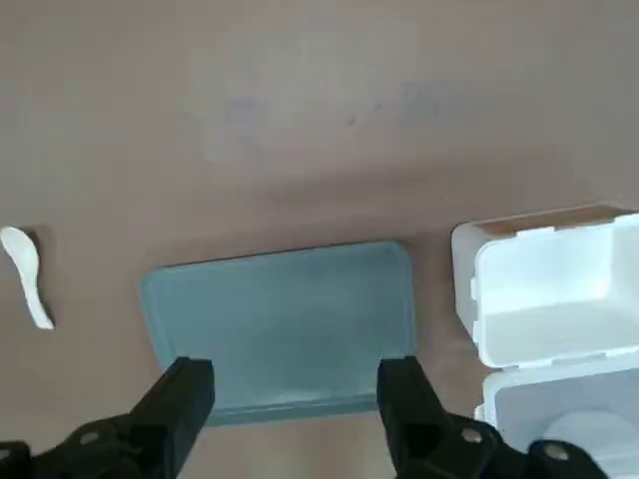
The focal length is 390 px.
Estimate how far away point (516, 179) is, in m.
0.470
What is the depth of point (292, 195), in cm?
47.5
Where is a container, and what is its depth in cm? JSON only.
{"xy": [553, 298], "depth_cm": 50.7}
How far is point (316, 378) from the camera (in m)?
0.543
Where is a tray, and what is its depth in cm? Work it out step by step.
Location: (285, 323)
Opposite edges: (155, 350), (415, 321)
Size in pixels = sqrt((415 - 155)**2 + (350 - 321)**2) = 262 px
Physical size ~ 35.8 cm
Distance from the camera = focal length * physical size / size in pixels = 390 * 35.8 / 262 = 53.3 cm
